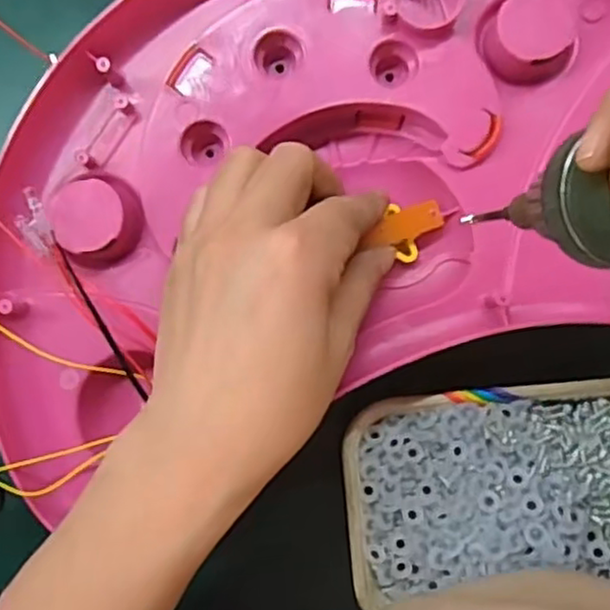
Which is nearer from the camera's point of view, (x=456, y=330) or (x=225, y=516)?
(x=225, y=516)

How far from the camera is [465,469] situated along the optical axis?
0.307m

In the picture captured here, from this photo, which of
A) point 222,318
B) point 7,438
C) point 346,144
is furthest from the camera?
point 346,144

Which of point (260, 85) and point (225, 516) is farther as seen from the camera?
point (260, 85)

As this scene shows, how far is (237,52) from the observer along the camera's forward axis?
0.300 m

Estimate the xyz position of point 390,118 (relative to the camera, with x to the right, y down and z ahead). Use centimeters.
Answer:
(3.9, -8.6, 31.6)

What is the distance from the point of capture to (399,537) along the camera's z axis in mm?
311

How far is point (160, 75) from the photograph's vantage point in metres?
0.303

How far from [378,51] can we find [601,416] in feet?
0.632

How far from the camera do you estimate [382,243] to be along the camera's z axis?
0.299 meters

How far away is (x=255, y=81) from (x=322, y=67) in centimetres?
3.0

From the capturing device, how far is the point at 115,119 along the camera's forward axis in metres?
0.306

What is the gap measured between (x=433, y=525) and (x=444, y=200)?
14.6cm

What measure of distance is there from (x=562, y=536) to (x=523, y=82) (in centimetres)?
19.6

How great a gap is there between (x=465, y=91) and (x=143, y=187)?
147 millimetres

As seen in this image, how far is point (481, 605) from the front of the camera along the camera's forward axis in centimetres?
26.8

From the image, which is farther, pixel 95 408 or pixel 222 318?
pixel 95 408

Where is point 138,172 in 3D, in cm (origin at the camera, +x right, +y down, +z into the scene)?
(-7.5, -5.9, 30.3)

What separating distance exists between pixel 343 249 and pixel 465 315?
7.9cm

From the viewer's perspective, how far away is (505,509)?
30.4 cm

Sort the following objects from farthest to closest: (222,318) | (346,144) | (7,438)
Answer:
(346,144) → (7,438) → (222,318)

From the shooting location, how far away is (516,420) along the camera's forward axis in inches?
12.28

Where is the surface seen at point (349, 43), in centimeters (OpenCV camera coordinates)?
(2.0, -11.5, 30.0)
